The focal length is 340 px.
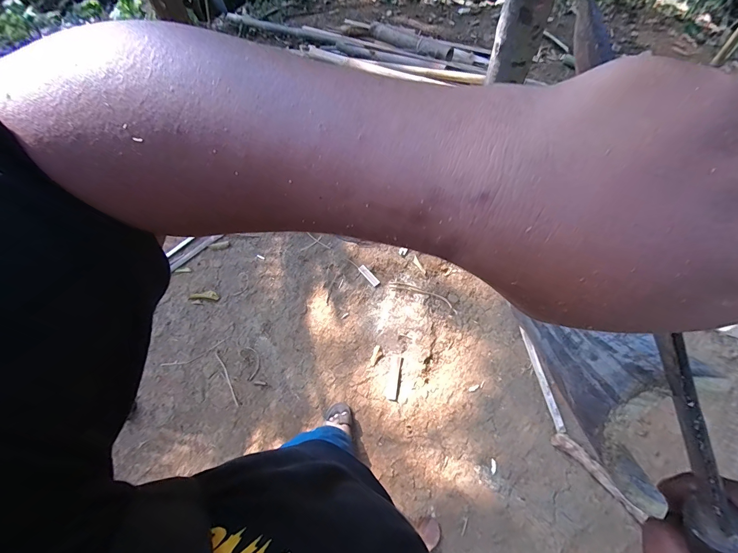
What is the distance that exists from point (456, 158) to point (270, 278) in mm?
1590

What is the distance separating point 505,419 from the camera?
126.6cm

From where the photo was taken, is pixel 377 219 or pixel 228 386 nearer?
pixel 377 219

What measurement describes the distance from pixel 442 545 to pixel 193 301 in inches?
54.65

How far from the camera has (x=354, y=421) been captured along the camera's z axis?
50.18 inches

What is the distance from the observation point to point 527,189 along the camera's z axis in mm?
100

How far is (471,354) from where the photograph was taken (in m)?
1.39

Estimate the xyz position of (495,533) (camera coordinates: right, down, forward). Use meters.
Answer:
(0.420, 0.856, 1.114)

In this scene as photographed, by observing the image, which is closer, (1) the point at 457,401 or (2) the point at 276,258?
(1) the point at 457,401

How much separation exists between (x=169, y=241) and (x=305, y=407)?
3.497 ft

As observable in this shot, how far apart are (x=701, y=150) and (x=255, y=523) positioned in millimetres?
261

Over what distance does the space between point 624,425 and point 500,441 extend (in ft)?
4.04

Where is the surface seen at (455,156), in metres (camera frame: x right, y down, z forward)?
(0.027, -0.037, 0.104)

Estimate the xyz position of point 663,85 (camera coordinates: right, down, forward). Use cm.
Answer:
(9.0, -5.9, 10.3)

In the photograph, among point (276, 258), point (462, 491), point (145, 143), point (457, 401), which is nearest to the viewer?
point (145, 143)

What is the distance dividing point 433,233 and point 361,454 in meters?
1.30

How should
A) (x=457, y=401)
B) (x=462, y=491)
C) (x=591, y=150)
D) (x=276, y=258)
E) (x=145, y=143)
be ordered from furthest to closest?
(x=276, y=258) → (x=457, y=401) → (x=462, y=491) → (x=145, y=143) → (x=591, y=150)

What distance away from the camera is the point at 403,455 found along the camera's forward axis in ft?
4.06

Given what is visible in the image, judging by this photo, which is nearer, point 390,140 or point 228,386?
point 390,140

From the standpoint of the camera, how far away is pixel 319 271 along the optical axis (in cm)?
161.9

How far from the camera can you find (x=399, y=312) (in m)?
1.49

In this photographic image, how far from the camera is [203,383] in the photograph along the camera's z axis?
140.3 cm

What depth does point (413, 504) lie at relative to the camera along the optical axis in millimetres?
1165
